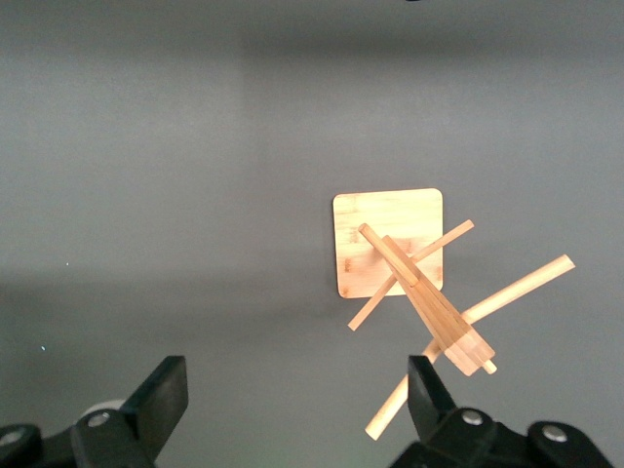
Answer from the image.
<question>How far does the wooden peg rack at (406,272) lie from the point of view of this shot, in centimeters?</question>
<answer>34.4 centimeters</answer>
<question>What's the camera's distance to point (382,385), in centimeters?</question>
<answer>62.0 centimeters</answer>
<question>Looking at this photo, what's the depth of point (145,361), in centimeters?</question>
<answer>61.8 centimeters</answer>
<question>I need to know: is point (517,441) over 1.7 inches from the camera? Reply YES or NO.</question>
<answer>YES</answer>
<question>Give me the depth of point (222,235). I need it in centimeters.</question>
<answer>57.9 centimeters</answer>
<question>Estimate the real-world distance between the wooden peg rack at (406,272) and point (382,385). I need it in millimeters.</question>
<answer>349 millimeters</answer>
